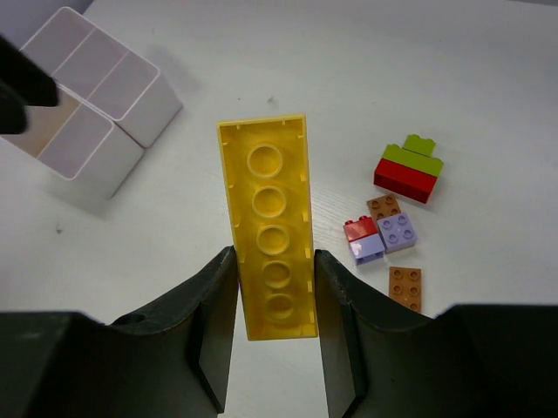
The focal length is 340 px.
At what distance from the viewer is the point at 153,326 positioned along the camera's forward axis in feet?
0.22

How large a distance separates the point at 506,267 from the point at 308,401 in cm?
23.8

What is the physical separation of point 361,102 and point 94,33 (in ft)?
1.21

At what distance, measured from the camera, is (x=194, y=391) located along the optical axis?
0.248ft

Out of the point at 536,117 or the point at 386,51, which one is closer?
the point at 536,117

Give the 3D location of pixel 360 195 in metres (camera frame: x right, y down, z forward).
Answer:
(0.099, -0.014, 0.404)

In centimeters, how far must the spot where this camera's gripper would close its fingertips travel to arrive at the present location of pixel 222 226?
28.9

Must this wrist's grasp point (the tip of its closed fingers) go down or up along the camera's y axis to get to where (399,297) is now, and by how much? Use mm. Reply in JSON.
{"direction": "down", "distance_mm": 70}

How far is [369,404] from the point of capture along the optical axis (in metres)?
0.07

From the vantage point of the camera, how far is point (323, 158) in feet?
1.42

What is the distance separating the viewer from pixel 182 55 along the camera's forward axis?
1.855 ft

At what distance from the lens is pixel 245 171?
130 millimetres

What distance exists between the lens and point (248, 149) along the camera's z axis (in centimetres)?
12.8

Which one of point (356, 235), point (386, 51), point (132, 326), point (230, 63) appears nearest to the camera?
point (132, 326)

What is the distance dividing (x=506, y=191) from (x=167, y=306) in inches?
15.68

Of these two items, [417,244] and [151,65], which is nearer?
[417,244]

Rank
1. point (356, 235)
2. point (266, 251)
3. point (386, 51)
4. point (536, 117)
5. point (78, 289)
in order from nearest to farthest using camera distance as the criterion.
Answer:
point (266, 251) → point (356, 235) → point (536, 117) → point (78, 289) → point (386, 51)

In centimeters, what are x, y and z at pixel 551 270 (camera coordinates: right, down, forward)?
(26.8, 6.1, 33.1)

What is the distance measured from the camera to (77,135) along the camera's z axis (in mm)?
449

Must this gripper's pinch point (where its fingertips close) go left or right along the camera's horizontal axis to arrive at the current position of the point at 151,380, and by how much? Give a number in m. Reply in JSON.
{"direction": "left", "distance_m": 0.020}

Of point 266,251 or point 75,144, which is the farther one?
point 75,144

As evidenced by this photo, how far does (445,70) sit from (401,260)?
0.860 feet

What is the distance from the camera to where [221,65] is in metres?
0.54

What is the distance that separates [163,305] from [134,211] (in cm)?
41.9

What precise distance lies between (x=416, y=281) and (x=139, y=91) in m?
0.45

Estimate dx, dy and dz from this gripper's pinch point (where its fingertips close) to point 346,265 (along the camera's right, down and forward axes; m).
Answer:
(0.078, 0.043, 0.229)

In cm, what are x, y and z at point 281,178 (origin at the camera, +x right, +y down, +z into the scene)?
(0.2, -1.1, 13.0)
